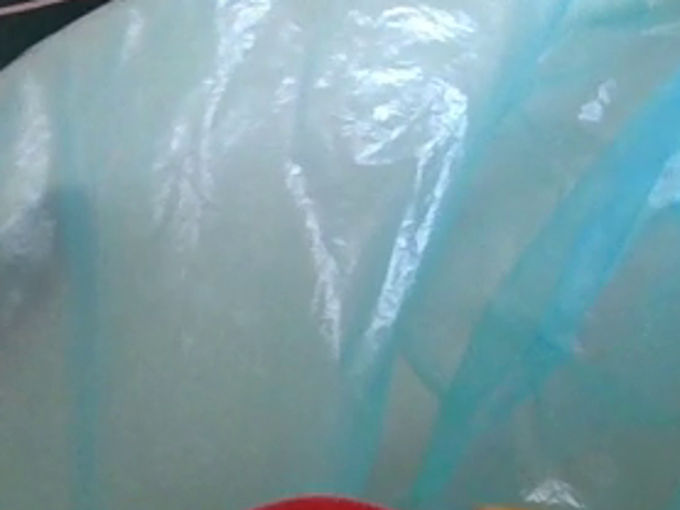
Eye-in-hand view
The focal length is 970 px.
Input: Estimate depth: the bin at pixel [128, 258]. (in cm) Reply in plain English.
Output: From where the picture was taken, the bin at pixel [128, 258] is about 17.9cm away.
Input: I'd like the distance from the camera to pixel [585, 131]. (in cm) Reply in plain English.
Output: The depth of pixel [585, 131] is 22.2cm.
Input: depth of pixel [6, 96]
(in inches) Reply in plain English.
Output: Pixel [6, 96] lies at roughly 5.7in from the camera.
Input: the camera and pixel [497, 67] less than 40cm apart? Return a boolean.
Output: True
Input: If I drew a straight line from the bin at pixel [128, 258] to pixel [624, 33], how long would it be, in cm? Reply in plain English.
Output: The distance of the bin at pixel [128, 258] from pixel [624, 33] is about 11.3cm.
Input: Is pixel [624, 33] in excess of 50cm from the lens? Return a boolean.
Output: False
